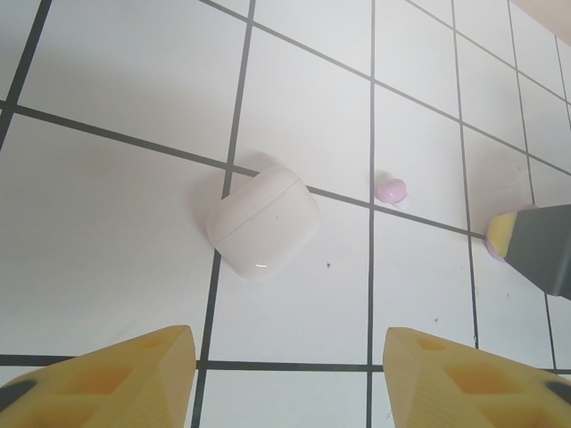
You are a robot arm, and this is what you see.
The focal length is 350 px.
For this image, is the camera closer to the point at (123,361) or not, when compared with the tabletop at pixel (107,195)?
Yes.
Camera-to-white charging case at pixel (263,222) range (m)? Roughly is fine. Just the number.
0.17
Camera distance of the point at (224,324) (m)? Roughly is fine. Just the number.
0.17
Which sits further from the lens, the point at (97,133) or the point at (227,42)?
point at (227,42)
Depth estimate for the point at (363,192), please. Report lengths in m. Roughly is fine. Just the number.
0.23
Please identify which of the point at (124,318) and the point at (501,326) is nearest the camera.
point at (124,318)
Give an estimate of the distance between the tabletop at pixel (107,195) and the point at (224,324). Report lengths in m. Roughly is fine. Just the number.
0.08
